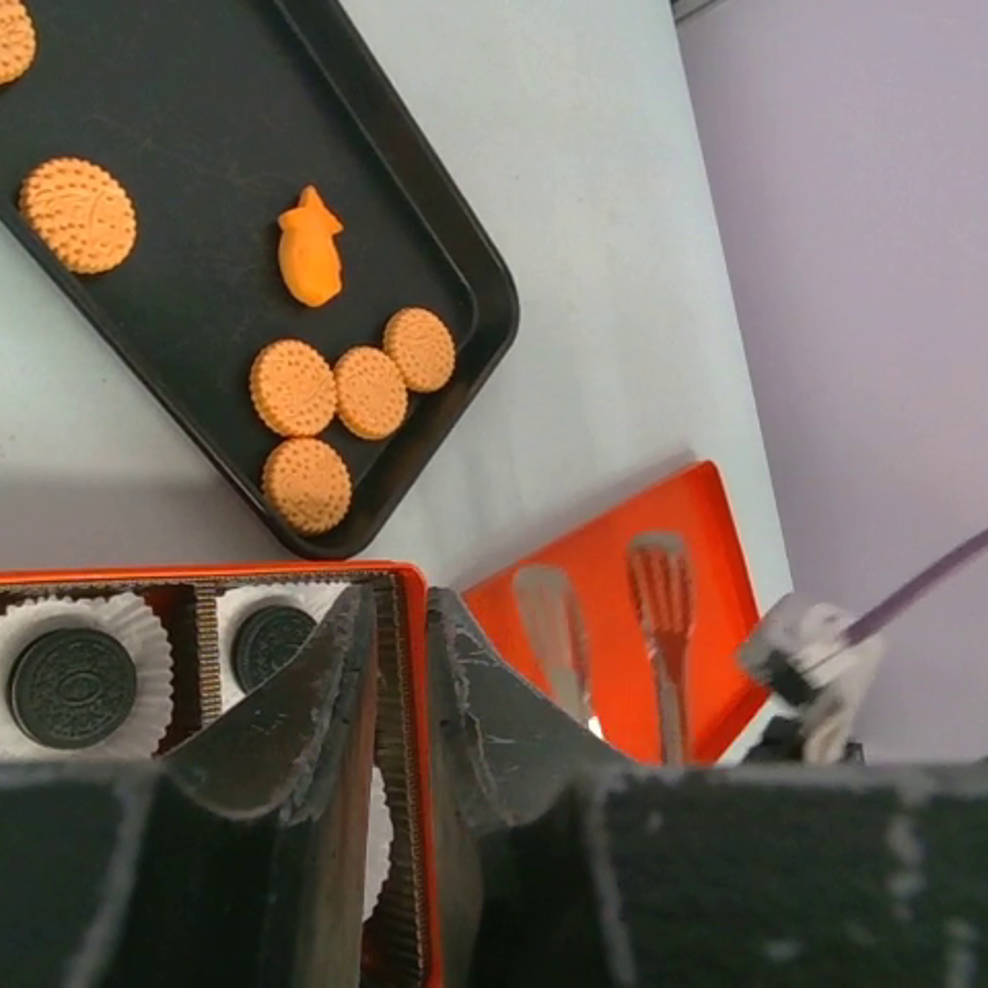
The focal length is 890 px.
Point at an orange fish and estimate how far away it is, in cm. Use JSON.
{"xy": [309, 225], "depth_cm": 44.8}
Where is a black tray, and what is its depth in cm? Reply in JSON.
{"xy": [225, 97], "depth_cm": 44.0}
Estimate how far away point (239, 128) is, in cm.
44.4
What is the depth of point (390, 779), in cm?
41.5
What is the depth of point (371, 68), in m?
0.482
